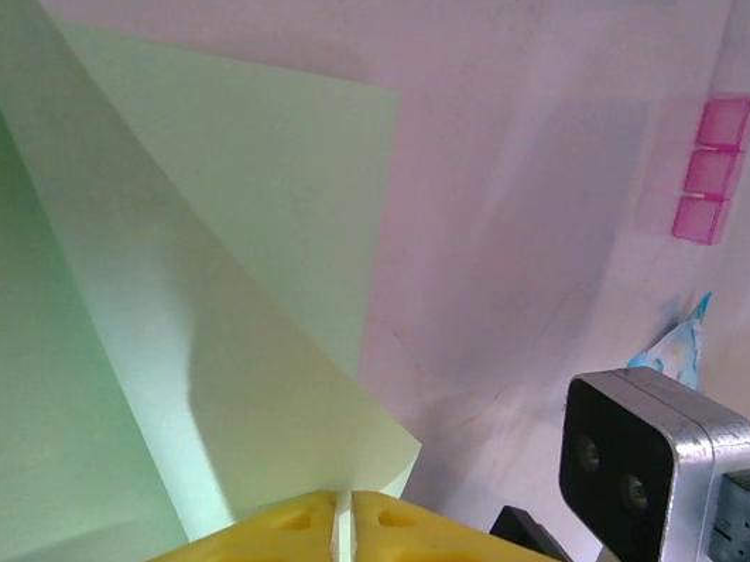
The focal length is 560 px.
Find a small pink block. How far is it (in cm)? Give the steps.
Pixel: (728, 116)
Edges: (723, 148), (731, 96)
Apparent span = sqrt((731 - 723)^2 + (148 - 96)^2) = 53 px
Real span ≈ 2.9 cm
Depth = focal length * real span / apparent span = 560 * 2.9 / 53 = 30.6 cm
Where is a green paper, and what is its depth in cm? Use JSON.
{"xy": [276, 154], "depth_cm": 10.1}
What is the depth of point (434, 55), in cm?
12.7
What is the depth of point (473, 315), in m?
0.176
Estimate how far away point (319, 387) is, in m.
0.098
